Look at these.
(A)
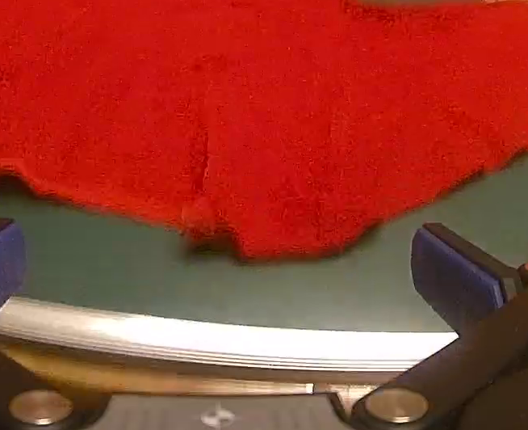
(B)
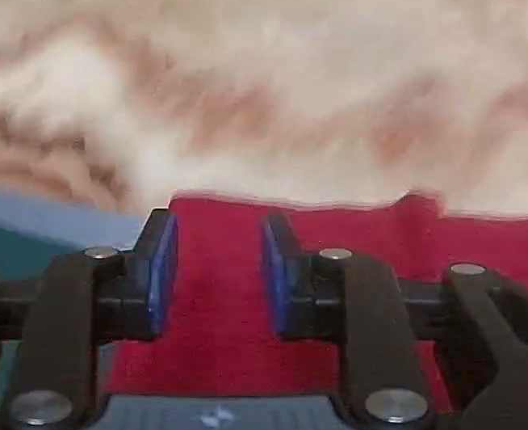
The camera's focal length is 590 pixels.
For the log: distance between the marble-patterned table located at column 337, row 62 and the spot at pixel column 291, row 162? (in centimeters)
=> 5.9 cm
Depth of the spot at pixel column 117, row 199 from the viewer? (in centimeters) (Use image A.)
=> 28.0 cm
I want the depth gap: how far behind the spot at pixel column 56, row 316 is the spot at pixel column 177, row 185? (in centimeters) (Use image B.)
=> 16.6 cm
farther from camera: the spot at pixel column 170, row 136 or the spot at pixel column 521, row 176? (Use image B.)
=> The spot at pixel column 170, row 136
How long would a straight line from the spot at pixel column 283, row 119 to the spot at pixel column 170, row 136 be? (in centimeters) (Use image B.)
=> 5.0 cm
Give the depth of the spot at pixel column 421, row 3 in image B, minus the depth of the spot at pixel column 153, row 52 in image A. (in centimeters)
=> -7.1 cm
